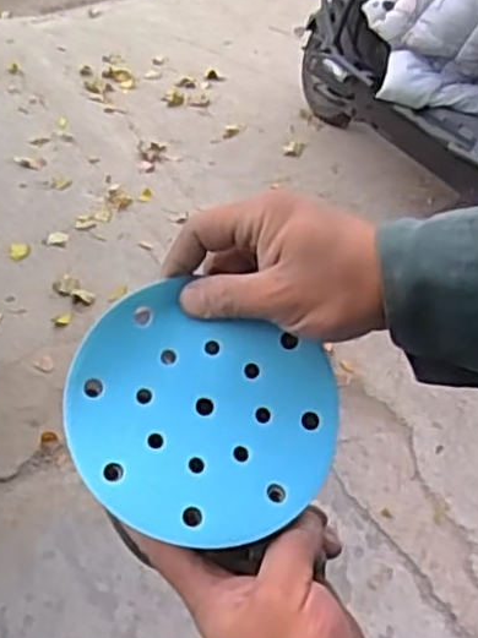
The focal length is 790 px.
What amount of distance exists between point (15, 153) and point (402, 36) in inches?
56.76

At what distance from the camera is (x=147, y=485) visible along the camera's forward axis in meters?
0.402

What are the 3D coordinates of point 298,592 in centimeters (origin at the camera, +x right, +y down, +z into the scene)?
(2.8, 12.7, 37.9)

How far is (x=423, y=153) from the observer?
7.406ft

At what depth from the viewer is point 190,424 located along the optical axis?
423 millimetres

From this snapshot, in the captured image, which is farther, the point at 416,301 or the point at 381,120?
the point at 381,120

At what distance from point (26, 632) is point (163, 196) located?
145.0 centimetres

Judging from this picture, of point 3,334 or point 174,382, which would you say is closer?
point 174,382

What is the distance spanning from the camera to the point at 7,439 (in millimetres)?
1849

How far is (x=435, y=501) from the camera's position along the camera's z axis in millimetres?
1697

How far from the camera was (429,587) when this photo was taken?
61.57 inches

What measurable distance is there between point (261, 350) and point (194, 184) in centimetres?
223.0

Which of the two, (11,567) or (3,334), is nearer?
(11,567)

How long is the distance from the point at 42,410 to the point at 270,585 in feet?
5.299

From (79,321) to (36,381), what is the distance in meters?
0.215

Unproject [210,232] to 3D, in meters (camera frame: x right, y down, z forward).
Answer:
(-0.016, -0.047, 0.424)

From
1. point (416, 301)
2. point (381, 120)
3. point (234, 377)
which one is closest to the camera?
point (416, 301)

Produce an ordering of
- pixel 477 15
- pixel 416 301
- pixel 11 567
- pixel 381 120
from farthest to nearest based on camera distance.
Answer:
pixel 381 120 > pixel 477 15 > pixel 11 567 > pixel 416 301

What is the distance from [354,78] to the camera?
8.021ft

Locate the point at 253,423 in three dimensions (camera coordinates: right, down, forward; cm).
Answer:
(0.7, 5.5, 43.0)

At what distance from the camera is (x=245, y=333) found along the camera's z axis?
0.441 m

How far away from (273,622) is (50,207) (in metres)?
2.325

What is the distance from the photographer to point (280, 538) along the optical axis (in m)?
0.403
